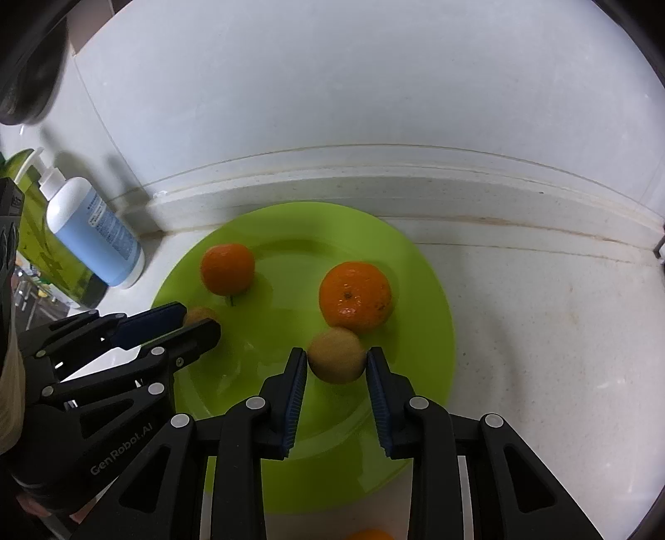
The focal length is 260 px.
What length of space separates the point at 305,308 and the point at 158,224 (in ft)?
0.702

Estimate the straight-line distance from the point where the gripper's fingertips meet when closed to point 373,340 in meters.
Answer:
0.033

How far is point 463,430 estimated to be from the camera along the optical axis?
0.215 feet

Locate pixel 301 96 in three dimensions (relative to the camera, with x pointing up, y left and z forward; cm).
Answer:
(13.0, 2.4, 14.0)

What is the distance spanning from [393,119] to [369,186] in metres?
0.058

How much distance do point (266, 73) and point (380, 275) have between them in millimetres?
155

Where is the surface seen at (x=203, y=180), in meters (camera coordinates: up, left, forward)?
(0.099, 0.124, 0.203)

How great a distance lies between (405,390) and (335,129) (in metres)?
0.173

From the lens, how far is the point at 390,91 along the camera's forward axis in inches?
5.19

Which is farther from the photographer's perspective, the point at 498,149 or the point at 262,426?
the point at 498,149

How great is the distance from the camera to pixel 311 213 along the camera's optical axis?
0.655 feet

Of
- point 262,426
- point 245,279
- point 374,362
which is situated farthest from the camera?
point 245,279

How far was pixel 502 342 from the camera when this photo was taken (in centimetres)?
14.7

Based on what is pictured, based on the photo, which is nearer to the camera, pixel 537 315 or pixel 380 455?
pixel 380 455

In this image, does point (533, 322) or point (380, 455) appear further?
point (533, 322)

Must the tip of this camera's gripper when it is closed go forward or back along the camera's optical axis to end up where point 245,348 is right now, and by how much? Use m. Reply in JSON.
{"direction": "forward", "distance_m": 0.034}

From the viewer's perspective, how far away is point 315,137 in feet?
0.558

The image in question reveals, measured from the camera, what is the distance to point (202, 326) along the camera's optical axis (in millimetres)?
131

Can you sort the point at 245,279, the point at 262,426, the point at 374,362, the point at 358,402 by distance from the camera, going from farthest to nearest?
1. the point at 245,279
2. the point at 358,402
3. the point at 374,362
4. the point at 262,426

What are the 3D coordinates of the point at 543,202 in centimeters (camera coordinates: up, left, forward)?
(7.6, -18.8, 16.7)

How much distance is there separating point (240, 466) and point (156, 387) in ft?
0.171

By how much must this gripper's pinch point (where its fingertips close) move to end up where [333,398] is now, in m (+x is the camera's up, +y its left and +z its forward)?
(-0.030, 0.003, 0.011)

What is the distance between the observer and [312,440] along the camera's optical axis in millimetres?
126

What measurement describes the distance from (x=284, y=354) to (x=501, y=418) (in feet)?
0.424

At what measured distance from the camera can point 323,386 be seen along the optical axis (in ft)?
0.476

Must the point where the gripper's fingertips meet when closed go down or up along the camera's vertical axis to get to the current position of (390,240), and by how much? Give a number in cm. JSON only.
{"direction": "up", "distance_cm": 6.9}

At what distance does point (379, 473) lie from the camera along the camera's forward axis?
0.104m
